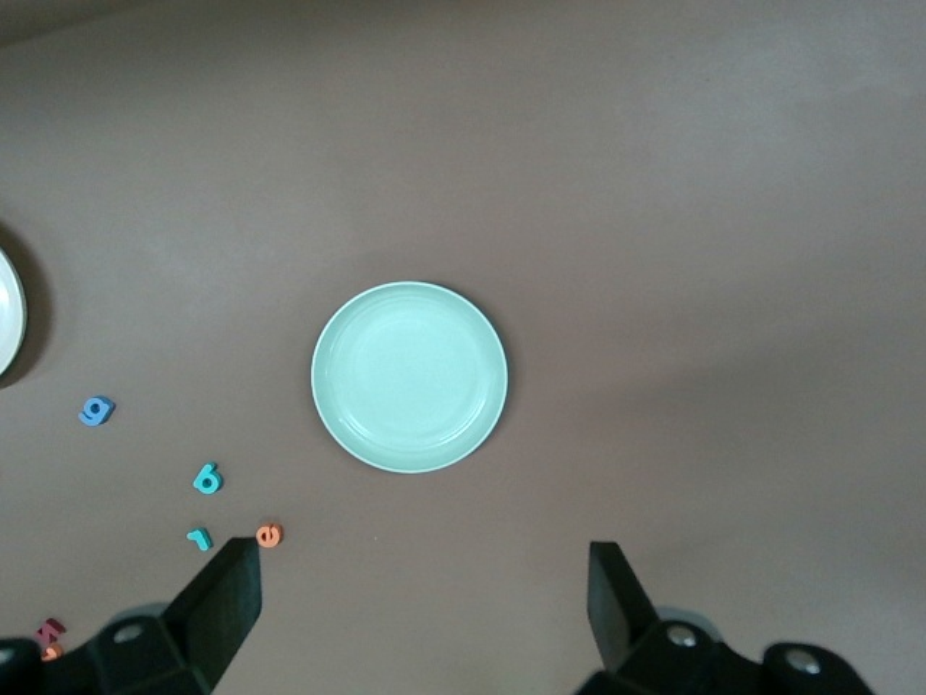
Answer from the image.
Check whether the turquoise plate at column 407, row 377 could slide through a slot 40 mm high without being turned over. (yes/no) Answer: yes
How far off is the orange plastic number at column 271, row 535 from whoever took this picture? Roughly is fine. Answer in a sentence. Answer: I'd say 617 mm.
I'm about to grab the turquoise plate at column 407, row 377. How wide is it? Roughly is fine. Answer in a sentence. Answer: It measures about 199 mm.
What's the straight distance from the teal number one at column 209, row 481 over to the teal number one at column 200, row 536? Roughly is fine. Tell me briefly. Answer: Around 63 mm.
